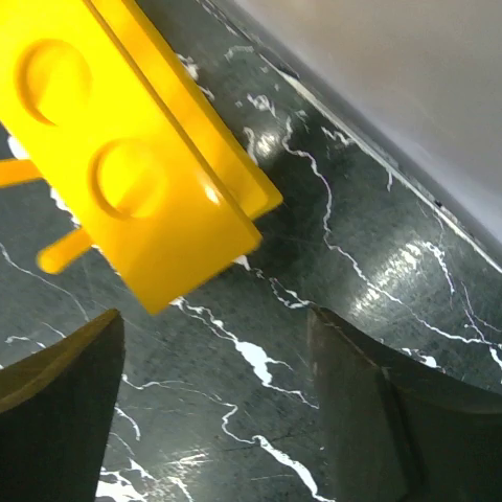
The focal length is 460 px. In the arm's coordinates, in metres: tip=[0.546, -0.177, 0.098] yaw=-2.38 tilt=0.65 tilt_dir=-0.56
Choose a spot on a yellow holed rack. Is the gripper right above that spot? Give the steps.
Yellow holed rack: at (69, 63)
Where the gripper would land: (232, 255)
Gap right in the image ≈ -0.029 m
Gap up in the image ≈ 0.074 m
Image right, in the arm's axes = (cos(yaw), sin(yaw)) = (cos(-2.38), sin(-2.38)) = (-0.724, -0.690)
Image up, in the arm's axes = (-sin(yaw), cos(yaw)) = (0.690, -0.724)
Move = gap right × image right + gap up × image up = -0.029 × (-0.724, -0.690) + 0.074 × (0.690, -0.724) = (0.072, -0.034) m
Target = tip + move = (0.546, -0.177) + (0.072, -0.034) = (0.618, -0.211) m
Distance to move = √(0.072² + (-0.034)²) = 0.080 m
Lined up (within 0.02 m)? 0.080 ≥ 0.02, so no
